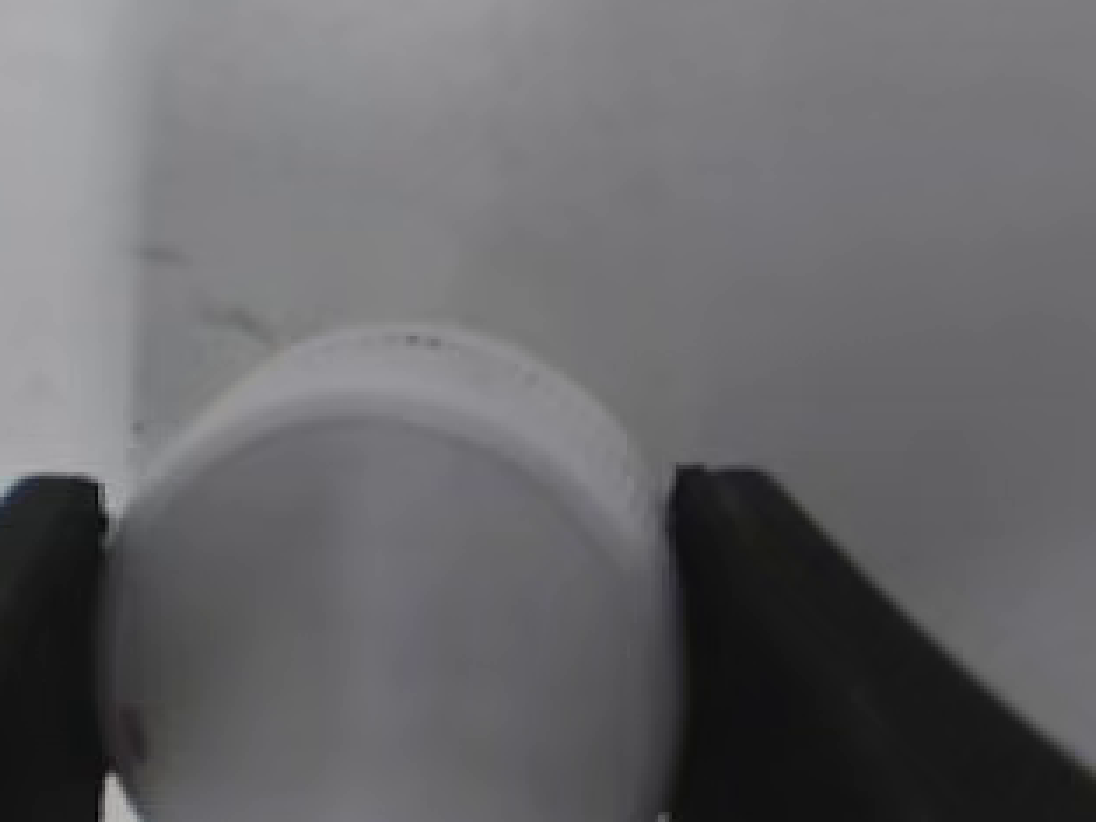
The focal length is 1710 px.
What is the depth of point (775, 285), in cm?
11.9
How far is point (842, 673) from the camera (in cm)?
9.0
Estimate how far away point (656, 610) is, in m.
0.107
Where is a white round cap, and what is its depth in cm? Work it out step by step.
Position in the image: (390, 652)
Endpoints: (103, 648), (677, 648)
Span in pixels = 677 - 103 = 574 px
True span ≈ 3.6 cm
Distance from the camera = focal length * true span / span in pixels = 1710 * 3.6 / 574 = 10.7 cm
